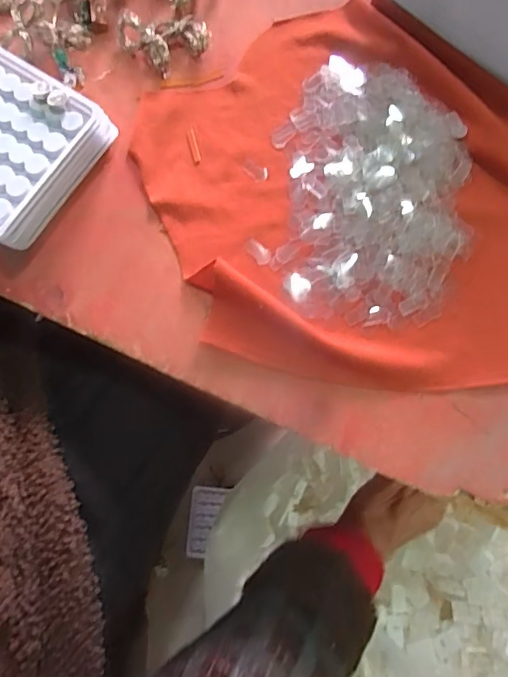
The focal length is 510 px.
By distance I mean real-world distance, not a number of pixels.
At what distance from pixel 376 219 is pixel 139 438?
20.1cm

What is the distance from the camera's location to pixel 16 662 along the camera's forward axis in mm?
309

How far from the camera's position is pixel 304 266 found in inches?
11.67

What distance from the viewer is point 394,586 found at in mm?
573

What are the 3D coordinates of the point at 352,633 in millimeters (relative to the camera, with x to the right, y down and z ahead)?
(68, 188, 373)

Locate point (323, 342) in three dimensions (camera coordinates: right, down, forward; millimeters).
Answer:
(39, -2, 282)

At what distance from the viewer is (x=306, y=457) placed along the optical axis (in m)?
0.605

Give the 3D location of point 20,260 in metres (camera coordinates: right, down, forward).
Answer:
(-0.139, -0.052, 0.308)

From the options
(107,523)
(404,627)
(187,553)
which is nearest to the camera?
(107,523)

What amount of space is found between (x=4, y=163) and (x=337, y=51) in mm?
219

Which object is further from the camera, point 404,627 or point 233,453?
point 233,453

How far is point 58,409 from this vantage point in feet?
1.100

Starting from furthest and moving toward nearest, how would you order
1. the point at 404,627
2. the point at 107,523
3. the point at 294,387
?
the point at 404,627 > the point at 107,523 > the point at 294,387

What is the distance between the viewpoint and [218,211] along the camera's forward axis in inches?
11.96

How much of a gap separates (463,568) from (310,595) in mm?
279

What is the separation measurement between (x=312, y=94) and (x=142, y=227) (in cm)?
14.0

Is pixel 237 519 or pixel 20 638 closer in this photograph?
pixel 20 638

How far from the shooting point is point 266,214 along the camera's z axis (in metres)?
0.302

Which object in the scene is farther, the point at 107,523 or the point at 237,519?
the point at 237,519

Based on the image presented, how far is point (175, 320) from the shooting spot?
0.300 metres

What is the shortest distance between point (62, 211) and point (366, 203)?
0.185m

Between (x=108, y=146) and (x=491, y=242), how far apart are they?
241mm

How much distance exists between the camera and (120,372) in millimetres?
333
